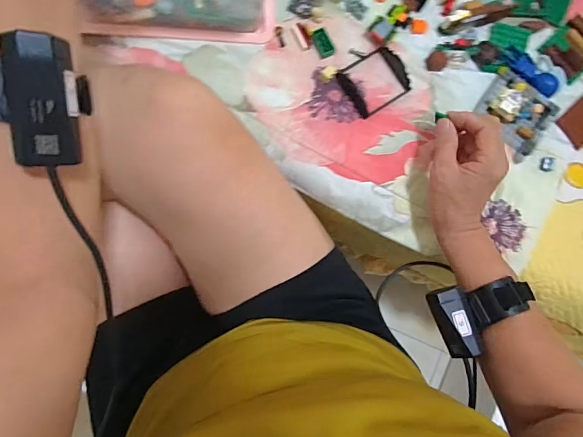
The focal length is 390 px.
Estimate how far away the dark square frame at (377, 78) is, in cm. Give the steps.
Opposite edges: (347, 98), (404, 63)
Actual size: about 7.7 cm
Size in pixels = sqrt((404 - 347)^2 + (98 - 63)^2) = 67 px
Depth = focal length * actual size / size in pixels = 390 * 7.7 / 67 = 44.8 cm
